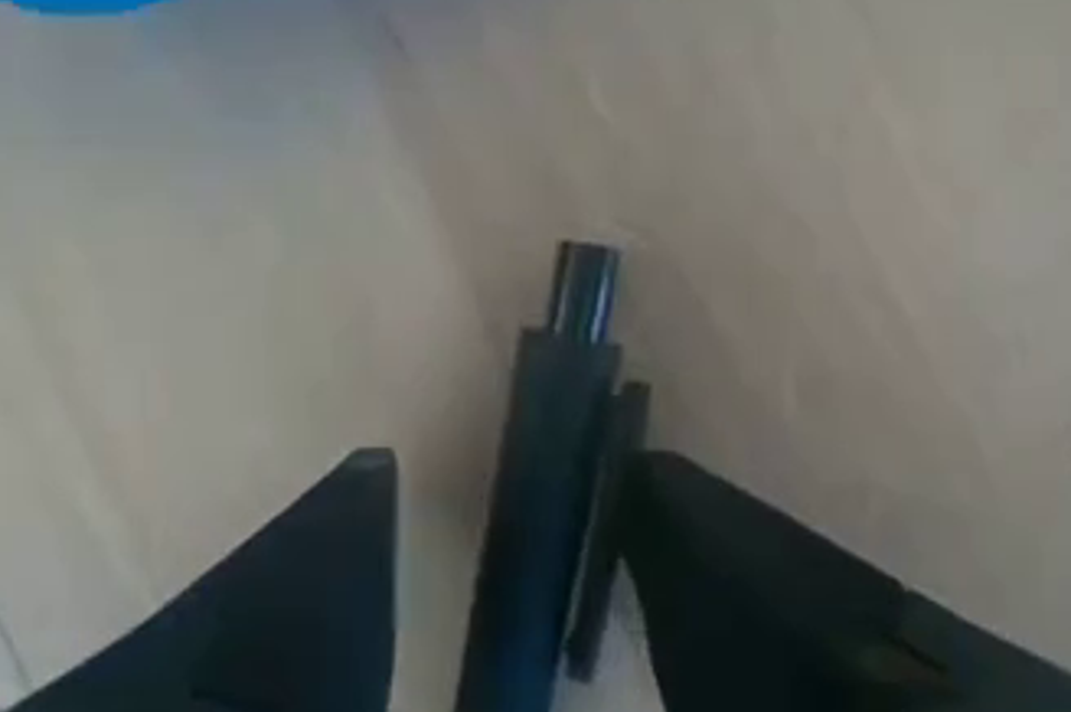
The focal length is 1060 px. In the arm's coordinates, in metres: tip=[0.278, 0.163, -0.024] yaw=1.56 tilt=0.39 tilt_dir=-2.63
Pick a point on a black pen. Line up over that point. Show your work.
Black pen: at (530, 527)
Where the gripper would land: (536, 510)
Error right in the image ≈ 0.000 m
Error up in the image ≈ 0.000 m
Image right, in the arm's axes = (cos(yaw), sin(yaw)) = (cos(1.56), sin(1.56)) = (0.011, 1.000)
Image up, in the arm's axes = (-sin(yaw), cos(yaw)) = (-1.000, 0.011)
Move = error right × image right + error up × image up = 0.000 × (0.011, 1.000) + 0.000 × (-1.000, 0.011) = (0.000, 0.000) m
Goal = tip + move = (0.278, 0.163) + (0.000, 0.000) = (0.278, 0.163) m
Distance to move = √(0.000² + 0.000²) = 0.000 m
Lined up to begin with (within 0.02 m)? 0.000 < 0.02, so yes
